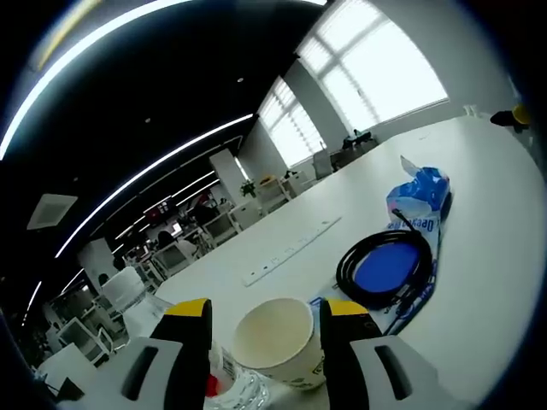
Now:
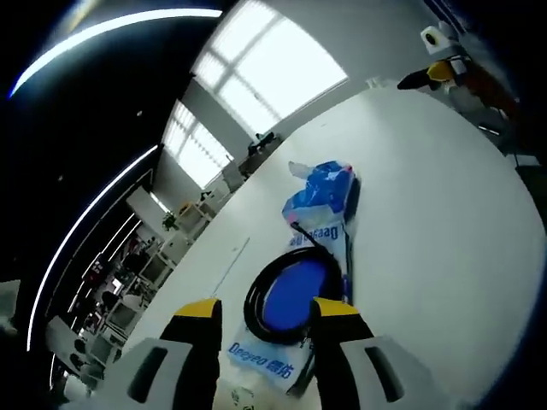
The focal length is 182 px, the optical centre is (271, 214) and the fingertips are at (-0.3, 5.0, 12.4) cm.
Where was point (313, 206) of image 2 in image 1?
[416, 199]
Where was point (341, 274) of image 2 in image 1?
[432, 259]
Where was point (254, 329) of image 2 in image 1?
[344, 287]
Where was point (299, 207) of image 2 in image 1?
[404, 197]
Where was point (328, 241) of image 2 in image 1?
[424, 231]
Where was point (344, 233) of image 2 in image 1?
[438, 229]
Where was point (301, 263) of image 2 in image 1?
[395, 244]
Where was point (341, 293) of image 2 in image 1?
[430, 274]
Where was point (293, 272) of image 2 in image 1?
[387, 250]
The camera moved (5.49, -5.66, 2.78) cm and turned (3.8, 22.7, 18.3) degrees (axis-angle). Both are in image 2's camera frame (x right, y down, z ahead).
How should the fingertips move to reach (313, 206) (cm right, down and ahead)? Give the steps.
In image 1: (416, 199)
Lens distortion: too large to triangulate
Estimated depth ≈ 28.8 cm
Right of the camera = (x − centre x) × depth / focal length = (313 − 271) × 28.8 / 182 = 6.6 cm
Down from the camera = (y − centre y) × depth / focal length = (206 − 214) × 28.8 / 182 = -1.3 cm
Offset = (right, down, depth) − fingertips = (6.6, -1.3, 28.8) − (-0.3, 5.0, 12.4) = (6.9, -6.3, 16.4) cm
Between the fingers? no
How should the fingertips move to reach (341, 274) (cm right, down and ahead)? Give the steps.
In image 1: (432, 259)
Lens distortion: too large to triangulate
Estimated depth ≈ 19.6 cm
Right of the camera ≈ 8.3 cm
Down from the camera ≈ 7.1 cm
Offset = (right, down, depth) − fingertips = (8.3, 7.1, 19.6) − (-0.3, 5.0, 12.4) = (8.6, 2.1, 7.2) cm
Between the fingers? no
